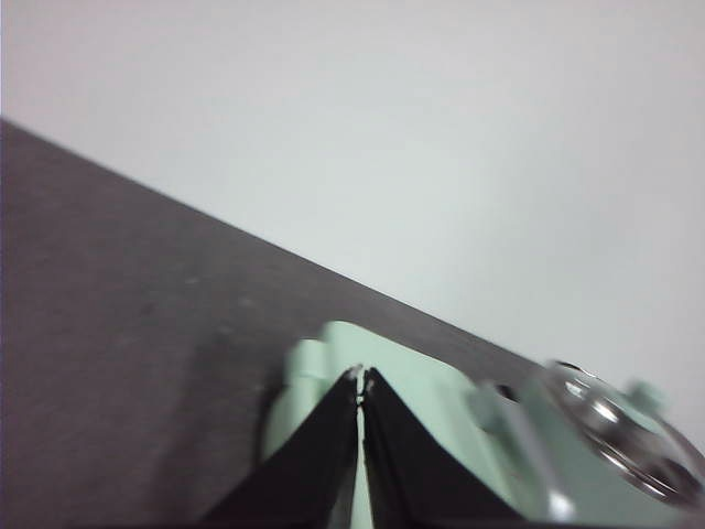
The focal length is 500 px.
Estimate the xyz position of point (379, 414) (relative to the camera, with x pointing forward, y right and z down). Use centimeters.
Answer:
(9.4, 0.4, 2.8)

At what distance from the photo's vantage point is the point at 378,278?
0.812 m

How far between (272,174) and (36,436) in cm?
47.2

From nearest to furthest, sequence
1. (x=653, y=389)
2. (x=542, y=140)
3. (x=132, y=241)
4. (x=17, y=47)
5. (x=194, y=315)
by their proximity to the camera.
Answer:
(x=653, y=389) → (x=194, y=315) → (x=132, y=241) → (x=17, y=47) → (x=542, y=140)

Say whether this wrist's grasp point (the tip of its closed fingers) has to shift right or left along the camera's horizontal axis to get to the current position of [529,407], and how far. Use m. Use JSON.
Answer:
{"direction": "right", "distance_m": 0.147}

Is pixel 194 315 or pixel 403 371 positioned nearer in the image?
pixel 403 371

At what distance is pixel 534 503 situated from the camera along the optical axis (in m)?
0.340

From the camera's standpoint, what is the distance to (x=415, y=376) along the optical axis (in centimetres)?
43.8

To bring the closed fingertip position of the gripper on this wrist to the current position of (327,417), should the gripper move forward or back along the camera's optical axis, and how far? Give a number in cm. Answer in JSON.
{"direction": "back", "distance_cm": 2.9}

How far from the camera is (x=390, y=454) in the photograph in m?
0.081

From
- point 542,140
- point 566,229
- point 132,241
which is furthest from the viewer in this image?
point 566,229

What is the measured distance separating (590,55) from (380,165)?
0.326 m

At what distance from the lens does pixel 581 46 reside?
690 millimetres

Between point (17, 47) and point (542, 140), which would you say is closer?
point (17, 47)

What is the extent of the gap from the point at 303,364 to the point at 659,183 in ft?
2.285

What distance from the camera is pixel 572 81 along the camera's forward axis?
27.93 inches

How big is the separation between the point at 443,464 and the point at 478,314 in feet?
2.686

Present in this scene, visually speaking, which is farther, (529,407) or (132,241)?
(132,241)

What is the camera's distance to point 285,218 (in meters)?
0.741

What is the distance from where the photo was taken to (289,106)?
67.2 centimetres

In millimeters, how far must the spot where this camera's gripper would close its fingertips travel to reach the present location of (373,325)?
575

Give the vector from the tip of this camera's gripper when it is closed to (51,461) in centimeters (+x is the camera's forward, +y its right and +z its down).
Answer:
(17.5, -18.5, 8.7)

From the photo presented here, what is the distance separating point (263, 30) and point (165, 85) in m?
0.143

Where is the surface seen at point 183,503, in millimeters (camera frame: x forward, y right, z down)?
(321, -113, 152)

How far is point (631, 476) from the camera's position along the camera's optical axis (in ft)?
1.210

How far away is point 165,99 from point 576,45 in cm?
55.4

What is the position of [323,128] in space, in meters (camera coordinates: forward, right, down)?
(0.692, -0.052, -0.189)
